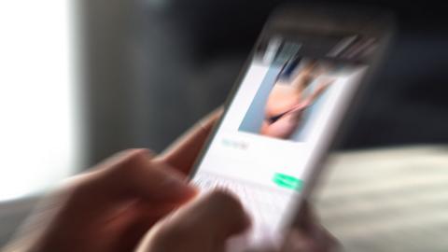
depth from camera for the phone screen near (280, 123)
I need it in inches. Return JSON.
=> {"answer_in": 18.3}
